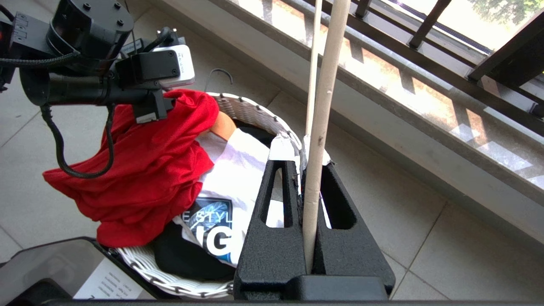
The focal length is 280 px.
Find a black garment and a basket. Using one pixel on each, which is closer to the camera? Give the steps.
Black garment: at (184, 260), depth: about 45.9 cm
Basket: at (242, 109), depth: about 54.2 cm
Compare the depths: 45.9 < 54.2
Answer: black garment
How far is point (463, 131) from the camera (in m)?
0.554
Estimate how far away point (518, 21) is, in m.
0.468
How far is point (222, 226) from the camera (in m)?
0.444
